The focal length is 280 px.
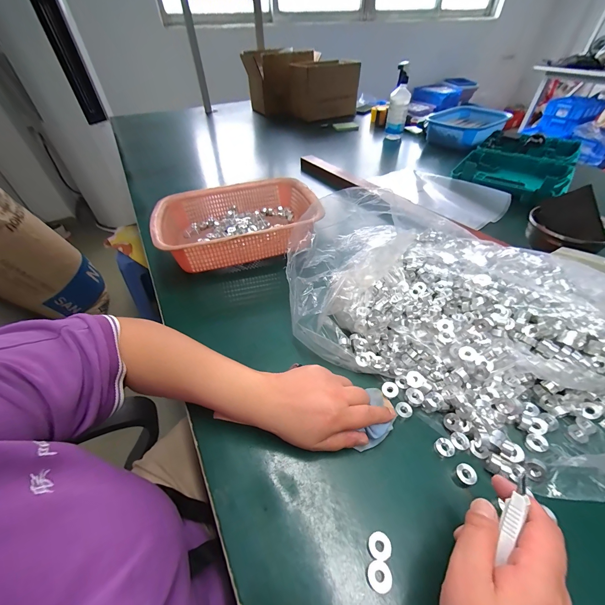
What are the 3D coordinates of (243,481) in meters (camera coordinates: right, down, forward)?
(-0.058, 0.174, 0.270)

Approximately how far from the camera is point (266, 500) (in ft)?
0.85

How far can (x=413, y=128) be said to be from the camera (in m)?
1.05

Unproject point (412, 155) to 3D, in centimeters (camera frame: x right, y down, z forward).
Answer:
(42.1, -56.6, 106.5)

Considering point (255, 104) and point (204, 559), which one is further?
point (255, 104)

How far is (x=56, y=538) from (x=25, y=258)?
5.092 ft

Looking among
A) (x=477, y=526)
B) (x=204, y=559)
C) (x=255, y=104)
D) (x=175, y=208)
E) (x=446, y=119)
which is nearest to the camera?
(x=477, y=526)

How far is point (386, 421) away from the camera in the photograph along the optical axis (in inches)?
11.62

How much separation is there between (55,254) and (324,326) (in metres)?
1.53

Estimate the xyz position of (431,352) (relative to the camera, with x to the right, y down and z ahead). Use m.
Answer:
(0.163, 0.063, 0.349)

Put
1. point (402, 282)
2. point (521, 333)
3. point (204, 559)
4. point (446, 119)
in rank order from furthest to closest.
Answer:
1. point (446, 119)
2. point (402, 282)
3. point (521, 333)
4. point (204, 559)

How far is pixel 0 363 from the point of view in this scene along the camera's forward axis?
0.661 ft

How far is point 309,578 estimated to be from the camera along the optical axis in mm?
222

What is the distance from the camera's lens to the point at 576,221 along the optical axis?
47.9cm

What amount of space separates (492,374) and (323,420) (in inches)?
8.22

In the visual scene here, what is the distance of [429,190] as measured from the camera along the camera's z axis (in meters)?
0.72

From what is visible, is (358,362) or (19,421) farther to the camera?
(358,362)

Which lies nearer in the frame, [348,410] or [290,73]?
[348,410]

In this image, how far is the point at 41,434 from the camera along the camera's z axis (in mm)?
213

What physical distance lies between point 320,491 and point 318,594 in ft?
0.22

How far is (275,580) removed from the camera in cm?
22.2

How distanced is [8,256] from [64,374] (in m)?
1.47

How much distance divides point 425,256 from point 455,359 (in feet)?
0.64
